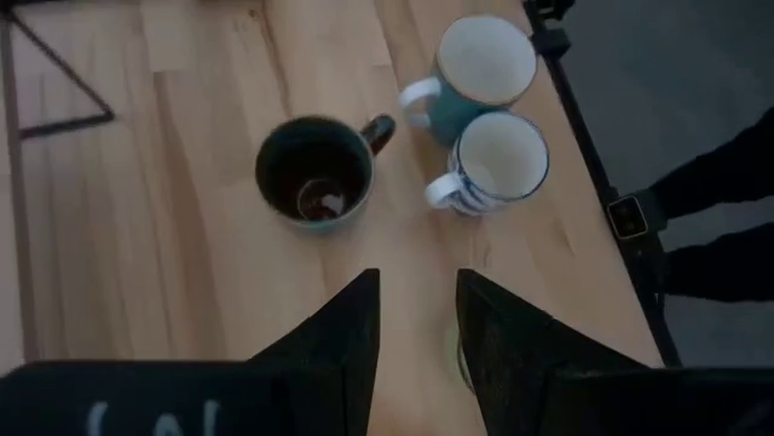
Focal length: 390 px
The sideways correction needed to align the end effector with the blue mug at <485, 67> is 7.6 cm to the right.
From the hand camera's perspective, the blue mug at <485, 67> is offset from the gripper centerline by 6.6 cm up.
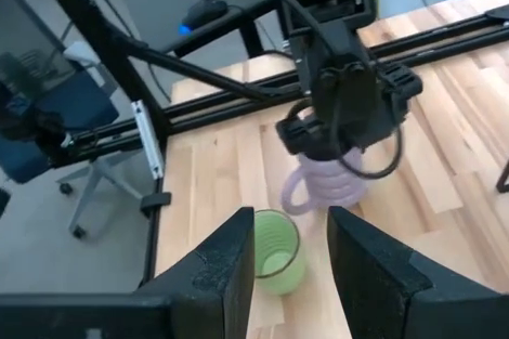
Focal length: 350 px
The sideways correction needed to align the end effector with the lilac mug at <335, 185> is 8.5 cm to the right.
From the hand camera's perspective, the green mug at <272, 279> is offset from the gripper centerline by 21.1 cm down.
